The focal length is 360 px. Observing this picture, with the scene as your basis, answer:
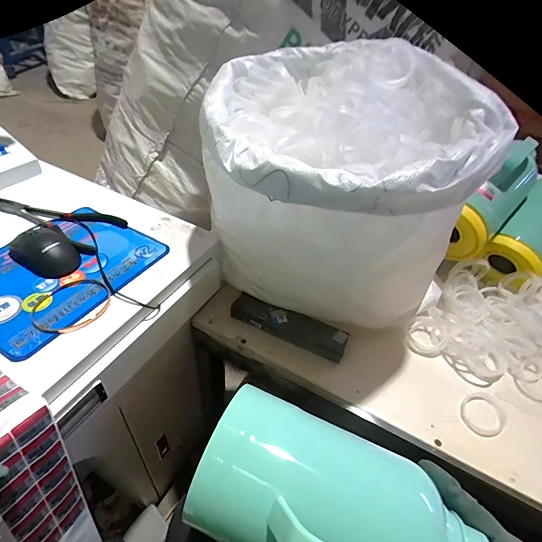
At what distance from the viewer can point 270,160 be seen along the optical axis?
360mm

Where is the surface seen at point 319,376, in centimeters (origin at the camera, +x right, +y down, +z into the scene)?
(7.4, 16.3, 54.6)

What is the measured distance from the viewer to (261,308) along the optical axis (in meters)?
0.593

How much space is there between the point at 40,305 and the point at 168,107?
56.5 centimetres

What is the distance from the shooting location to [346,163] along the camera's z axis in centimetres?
39.7

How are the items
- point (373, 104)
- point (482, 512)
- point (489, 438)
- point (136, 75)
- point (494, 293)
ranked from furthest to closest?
1. point (136, 75)
2. point (494, 293)
3. point (489, 438)
4. point (373, 104)
5. point (482, 512)

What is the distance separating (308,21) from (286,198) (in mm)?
507

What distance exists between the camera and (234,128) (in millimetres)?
421

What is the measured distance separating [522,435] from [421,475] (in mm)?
310

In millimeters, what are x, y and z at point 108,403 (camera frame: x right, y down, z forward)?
(-319, 260, 696)

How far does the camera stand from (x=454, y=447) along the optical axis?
1.620ft

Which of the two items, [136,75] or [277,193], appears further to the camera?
[136,75]

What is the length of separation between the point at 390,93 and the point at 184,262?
14.35 inches

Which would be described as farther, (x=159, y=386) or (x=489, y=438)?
(x=159, y=386)

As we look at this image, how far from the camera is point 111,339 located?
436 mm

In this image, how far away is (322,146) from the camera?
400 millimetres

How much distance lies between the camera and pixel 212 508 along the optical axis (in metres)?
0.298

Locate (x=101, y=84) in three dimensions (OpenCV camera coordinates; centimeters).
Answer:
(-103.9, -114.1, 217.4)

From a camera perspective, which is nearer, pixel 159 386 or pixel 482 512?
pixel 482 512

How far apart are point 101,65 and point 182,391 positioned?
2.150m

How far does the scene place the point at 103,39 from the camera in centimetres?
203.7

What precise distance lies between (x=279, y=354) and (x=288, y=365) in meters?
0.023

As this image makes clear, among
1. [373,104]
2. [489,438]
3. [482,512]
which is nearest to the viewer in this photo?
[482,512]
